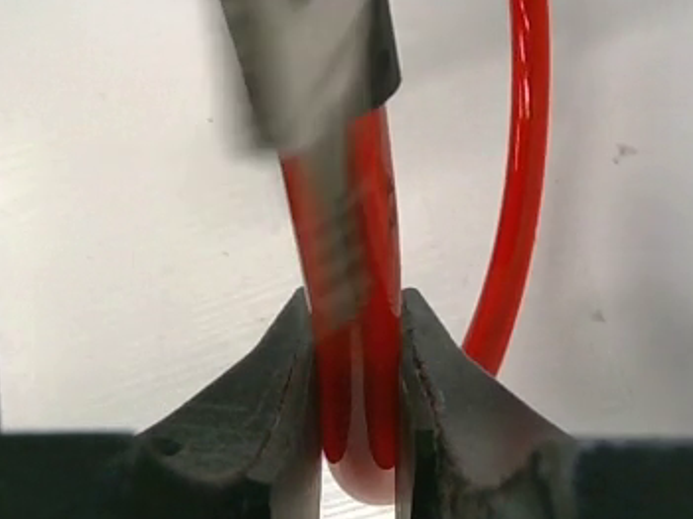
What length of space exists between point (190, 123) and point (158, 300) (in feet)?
0.25

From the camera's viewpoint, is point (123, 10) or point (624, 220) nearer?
point (624, 220)

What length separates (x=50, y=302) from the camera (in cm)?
32.6

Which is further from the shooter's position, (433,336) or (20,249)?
(20,249)

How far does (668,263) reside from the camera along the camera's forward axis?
26.1 centimetres

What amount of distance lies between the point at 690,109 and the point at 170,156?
205mm

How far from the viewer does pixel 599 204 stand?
0.892 ft

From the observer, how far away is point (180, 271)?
312 millimetres

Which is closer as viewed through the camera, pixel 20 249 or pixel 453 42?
pixel 453 42

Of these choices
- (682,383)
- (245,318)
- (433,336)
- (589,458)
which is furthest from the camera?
(245,318)

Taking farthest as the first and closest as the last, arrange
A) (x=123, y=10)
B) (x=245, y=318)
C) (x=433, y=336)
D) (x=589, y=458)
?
1. (x=123, y=10)
2. (x=245, y=318)
3. (x=433, y=336)
4. (x=589, y=458)

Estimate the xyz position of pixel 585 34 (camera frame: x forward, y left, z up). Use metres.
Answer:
(0.288, -0.091, 0.086)

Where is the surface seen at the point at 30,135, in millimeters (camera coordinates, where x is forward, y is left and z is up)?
(351, 144, 57)

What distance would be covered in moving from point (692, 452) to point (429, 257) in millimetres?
251

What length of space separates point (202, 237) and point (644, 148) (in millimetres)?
172

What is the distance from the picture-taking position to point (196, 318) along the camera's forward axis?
12.02 inches

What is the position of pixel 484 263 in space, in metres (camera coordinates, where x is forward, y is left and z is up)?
(0.278, -0.050, -0.001)

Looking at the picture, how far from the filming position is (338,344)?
0.387ft

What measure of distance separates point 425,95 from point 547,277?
8.6cm

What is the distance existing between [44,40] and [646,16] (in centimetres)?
26.8

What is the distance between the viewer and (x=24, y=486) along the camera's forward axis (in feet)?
0.11

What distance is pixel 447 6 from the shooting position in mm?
306

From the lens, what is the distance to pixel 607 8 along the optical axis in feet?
0.94
